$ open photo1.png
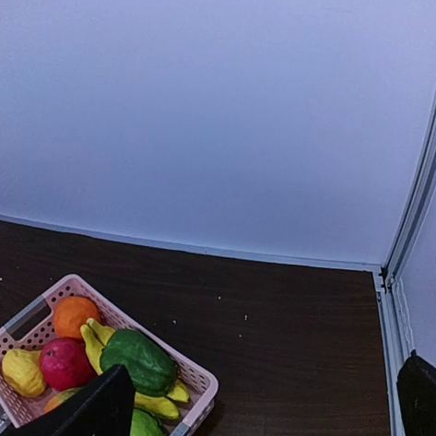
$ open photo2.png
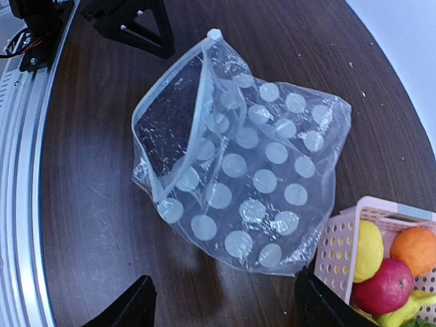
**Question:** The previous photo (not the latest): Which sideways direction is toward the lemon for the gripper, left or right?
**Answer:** left

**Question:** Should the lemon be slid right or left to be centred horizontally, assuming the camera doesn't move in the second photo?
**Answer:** left

